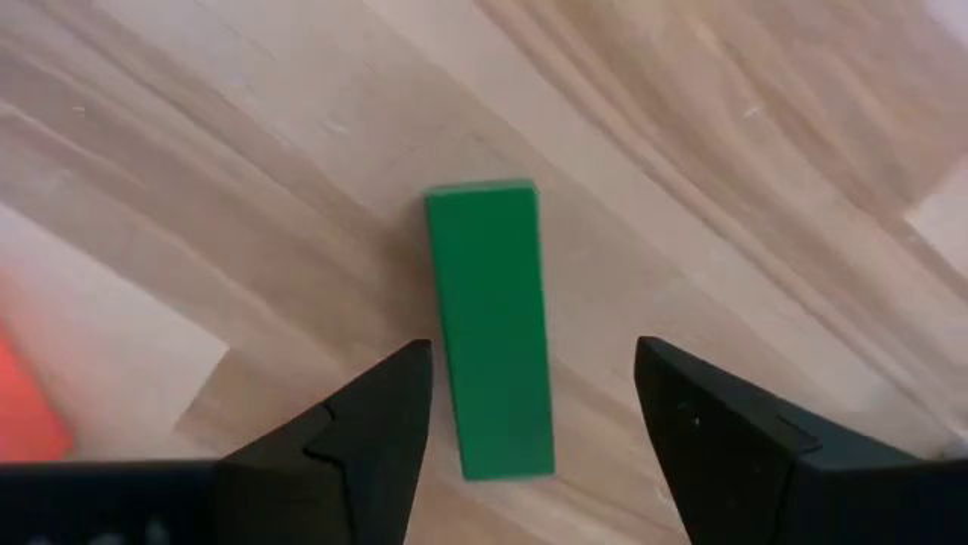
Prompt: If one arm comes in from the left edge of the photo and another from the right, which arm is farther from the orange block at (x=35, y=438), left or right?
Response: right

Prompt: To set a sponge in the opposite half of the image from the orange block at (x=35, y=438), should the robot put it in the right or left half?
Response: right

